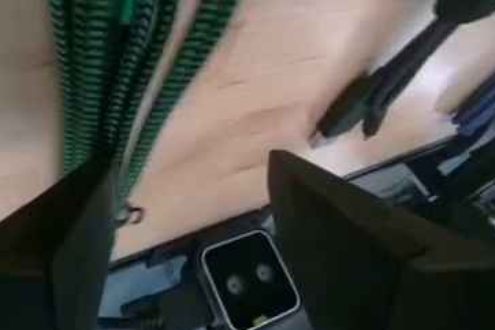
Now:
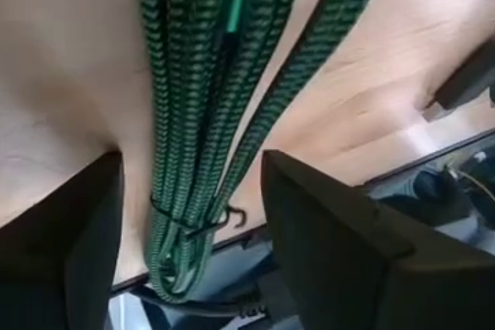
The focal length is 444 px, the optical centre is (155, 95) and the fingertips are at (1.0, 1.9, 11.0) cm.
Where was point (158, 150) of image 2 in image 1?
[65, 135]
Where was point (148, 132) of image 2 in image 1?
[51, 127]
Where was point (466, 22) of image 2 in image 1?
[338, 59]
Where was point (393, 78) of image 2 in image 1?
[279, 103]
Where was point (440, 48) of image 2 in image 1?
[319, 80]
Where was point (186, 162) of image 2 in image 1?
[89, 150]
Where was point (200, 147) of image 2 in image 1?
[100, 134]
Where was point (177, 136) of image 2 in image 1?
[80, 122]
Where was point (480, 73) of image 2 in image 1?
[350, 105]
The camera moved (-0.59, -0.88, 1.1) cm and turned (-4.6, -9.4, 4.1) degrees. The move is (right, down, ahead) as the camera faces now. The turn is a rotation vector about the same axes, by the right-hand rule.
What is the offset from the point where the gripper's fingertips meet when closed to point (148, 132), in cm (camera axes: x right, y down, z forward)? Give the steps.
Match in image 1: (51, 127)
Lens distortion: small
Corrected for the turn = (51, 127) rotated by (4.6, 9.4, -4.1) degrees = (127, 95)
Disparity in y = 95 − 132 = -37 px
Pixels from centre = 95 − 95 = 0 px
Depth = (focal length × move down − pixels from centre × move ahead) ÷ disparity = (444 × (-0.88) − 0 × 1.1) ÷ (-37) = (-390.72 − 0) ÷ (-37) = -390.72 ÷ (-37) = 10.6 cm
Right of the camera = (x − centre x) × depth ÷ focal length = (148 − 155) × 10.6 ÷ 444 = -0.2 cm
Down from the camera = (y − centre y) × depth ÷ focal length = (132 − 95) × 10.6 ÷ 444 = 0.9 cm
From the fingertips = (right, down, depth) − fingertips = (-0.2, 0.9, 10.6) − (1.0, 1.9, 11.0) = (-1.2, -1.0, -0.4) cm
Between the fingers? maybe
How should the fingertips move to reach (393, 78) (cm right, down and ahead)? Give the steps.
Match in image 1: (279, 103)
Lens distortion: small
Corrected for the turn = (279, 103) rotated by (4.6, 9.4, -4.1) degrees = (361, 54)
Disparity in x = 361 − 393 = -32 px
Pixels from centre = 361 − 155 = 206 px
Depth = (focal length × move right − pixels from centre × move ahead) ÷ disparity = (444 × (-0.59) − 206 × 1.1) ÷ (-32) = (-261.96 − 226.6) ÷ (-32) = -488.56 ÷ (-32) = 15.3 cm
Right of the camera = (x − centre x) × depth ÷ focal length = (393 − 155) × 15.3 ÷ 444 = 8.2 cm
Down from the camera = (y − centre y) × depth ÷ focal length = (78 − 95) × 15.3 ÷ 444 = -0.6 cm
From the fingertips = (right, down, depth) − fingertips = (8.2, -0.6, 15.3) − (1.0, 1.9, 11.0) = (7.2, -2.5, 4.3) cm
Between the fingers? no
